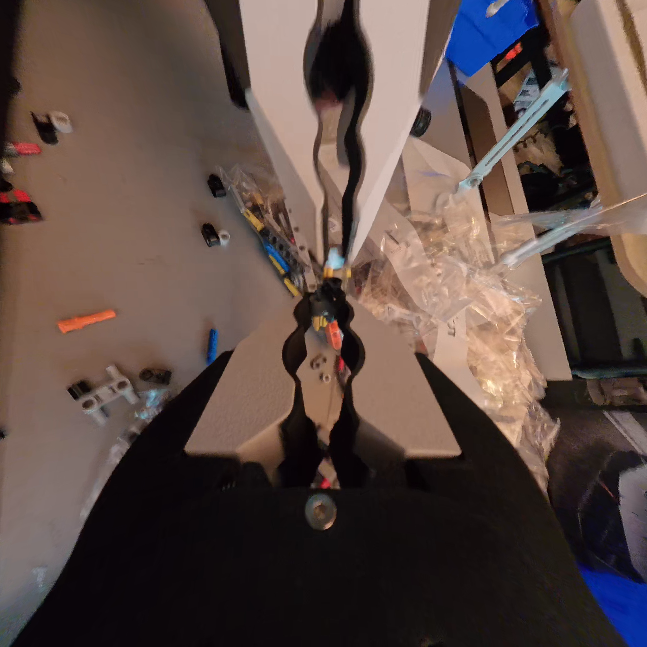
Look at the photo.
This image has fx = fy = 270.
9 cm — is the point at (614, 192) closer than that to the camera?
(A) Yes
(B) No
B
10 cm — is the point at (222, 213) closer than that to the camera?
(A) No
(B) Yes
A
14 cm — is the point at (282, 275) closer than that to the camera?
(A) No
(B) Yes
A
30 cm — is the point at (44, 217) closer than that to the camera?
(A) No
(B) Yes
B
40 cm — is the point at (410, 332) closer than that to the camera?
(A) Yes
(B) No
A
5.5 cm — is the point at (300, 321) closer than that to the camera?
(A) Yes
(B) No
B
